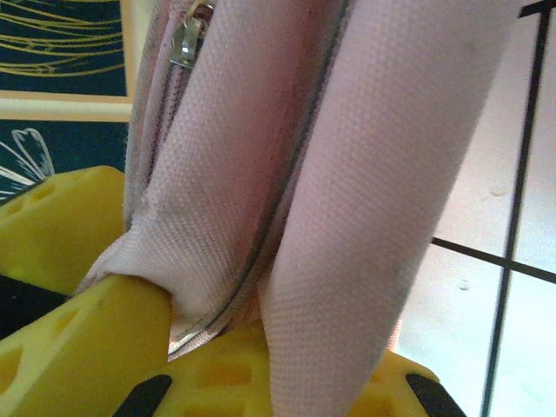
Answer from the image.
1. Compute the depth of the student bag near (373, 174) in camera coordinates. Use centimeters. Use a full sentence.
The range from the camera to the student bag near (373, 174) is 4.9 cm.
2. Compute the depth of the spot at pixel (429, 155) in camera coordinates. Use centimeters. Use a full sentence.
The range from the camera to the spot at pixel (429, 155) is 4.8 cm.
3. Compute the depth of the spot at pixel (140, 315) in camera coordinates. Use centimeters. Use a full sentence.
The range from the camera to the spot at pixel (140, 315) is 7.4 cm.
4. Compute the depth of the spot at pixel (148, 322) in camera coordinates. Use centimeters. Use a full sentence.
The range from the camera to the spot at pixel (148, 322) is 7.5 cm.
